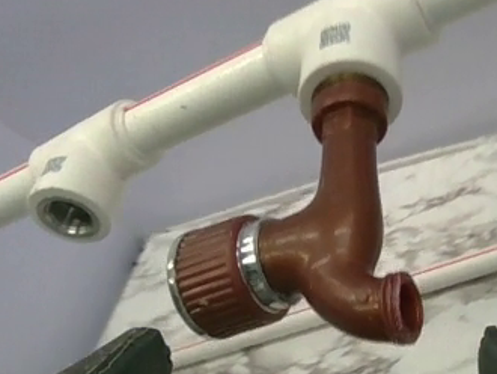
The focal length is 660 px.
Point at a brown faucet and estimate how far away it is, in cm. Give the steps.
Pixel: (249, 261)
Edge pixels: (174, 244), (380, 208)
Size in pixels = √((380 − 174)² + (244 − 208)²) = 209 px
Real size ≈ 6.7 cm
Depth = focal length × real size ÷ size in pixels = 660 × 6.7 ÷ 209 = 21.2 cm
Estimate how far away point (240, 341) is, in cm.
76.9
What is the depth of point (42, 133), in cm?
93.9
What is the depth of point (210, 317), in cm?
20.4
